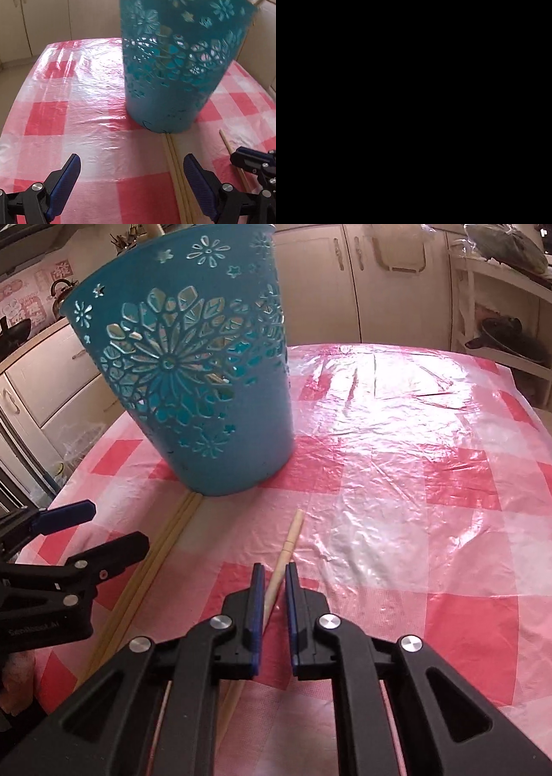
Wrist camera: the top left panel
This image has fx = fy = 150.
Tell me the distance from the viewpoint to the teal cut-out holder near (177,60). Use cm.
10.2cm

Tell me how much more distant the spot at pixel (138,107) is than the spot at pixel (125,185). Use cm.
3.2cm

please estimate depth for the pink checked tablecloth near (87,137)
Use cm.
16.0cm

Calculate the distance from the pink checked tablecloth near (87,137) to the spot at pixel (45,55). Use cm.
23.4cm

